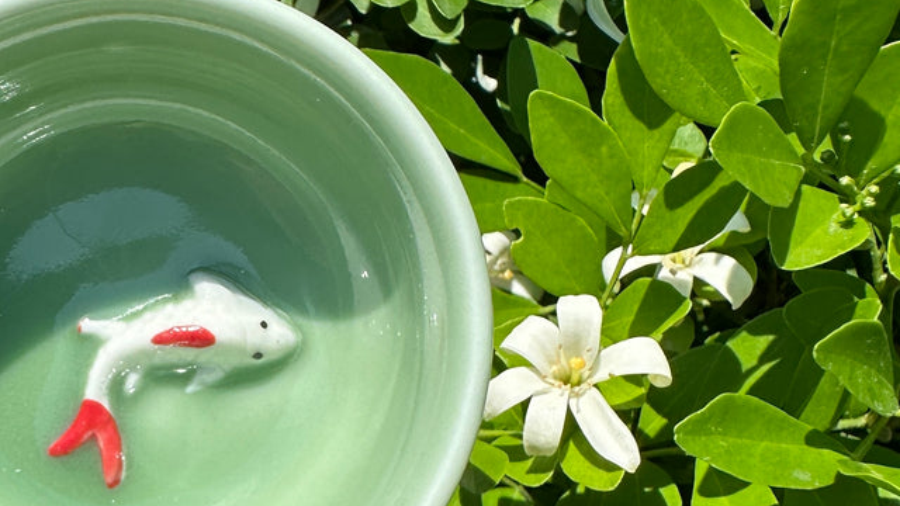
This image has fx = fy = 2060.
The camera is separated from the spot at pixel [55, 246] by 19.2 centimeters.
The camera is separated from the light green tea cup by 19.2 centimeters.
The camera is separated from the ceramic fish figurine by 18.6 centimeters.
